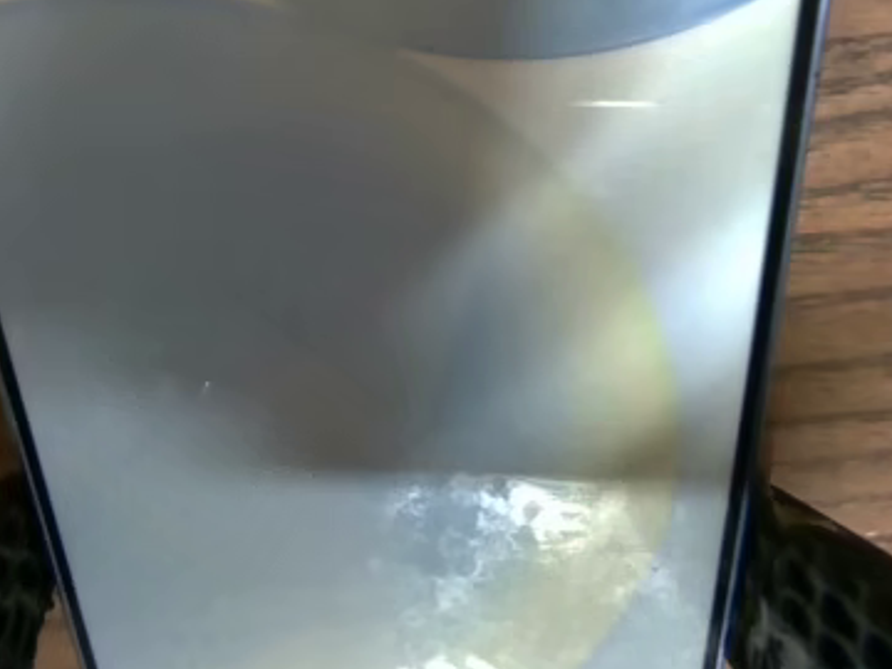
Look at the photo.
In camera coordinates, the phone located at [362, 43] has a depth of 65 millimeters.
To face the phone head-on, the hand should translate 2 millimeters to the left and 58 millimeters up.
